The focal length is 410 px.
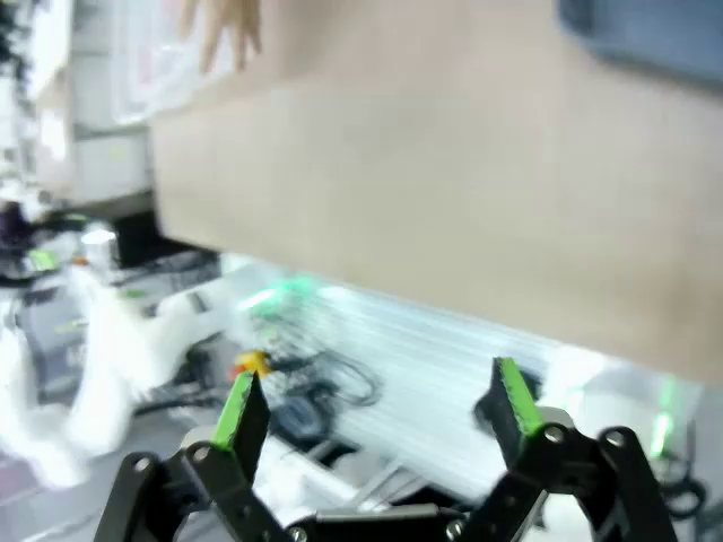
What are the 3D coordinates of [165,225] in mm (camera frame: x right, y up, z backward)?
(-481, 132, -916)

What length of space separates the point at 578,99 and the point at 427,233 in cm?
23.4

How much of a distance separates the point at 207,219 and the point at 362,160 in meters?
0.41

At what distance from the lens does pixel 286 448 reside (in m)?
1.00

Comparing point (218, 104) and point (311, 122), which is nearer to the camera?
point (311, 122)

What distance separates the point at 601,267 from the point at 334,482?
77.9 cm

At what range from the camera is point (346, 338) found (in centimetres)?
84.1

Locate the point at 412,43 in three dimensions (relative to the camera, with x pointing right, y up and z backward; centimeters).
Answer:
(5.8, 27.0, -41.3)

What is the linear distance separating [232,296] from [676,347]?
0.83 meters

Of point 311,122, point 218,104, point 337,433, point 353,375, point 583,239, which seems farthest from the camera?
point 337,433

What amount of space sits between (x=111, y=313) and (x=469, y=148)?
0.76 meters

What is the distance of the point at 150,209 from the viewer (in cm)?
179.9

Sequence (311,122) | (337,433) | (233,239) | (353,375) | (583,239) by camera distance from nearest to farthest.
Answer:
(583,239) → (311,122) → (233,239) → (353,375) → (337,433)

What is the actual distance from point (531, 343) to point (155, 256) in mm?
1862

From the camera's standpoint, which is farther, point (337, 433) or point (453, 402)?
point (337, 433)

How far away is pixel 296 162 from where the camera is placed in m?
0.58

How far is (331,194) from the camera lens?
21.93 inches

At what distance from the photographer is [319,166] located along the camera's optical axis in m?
0.56

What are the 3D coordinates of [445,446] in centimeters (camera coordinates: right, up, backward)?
(16.8, -33.6, -76.2)

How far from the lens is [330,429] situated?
97.9 cm

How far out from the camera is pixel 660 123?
28.5 centimetres

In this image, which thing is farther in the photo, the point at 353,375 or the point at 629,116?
the point at 353,375

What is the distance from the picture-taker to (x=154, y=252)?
1880 millimetres
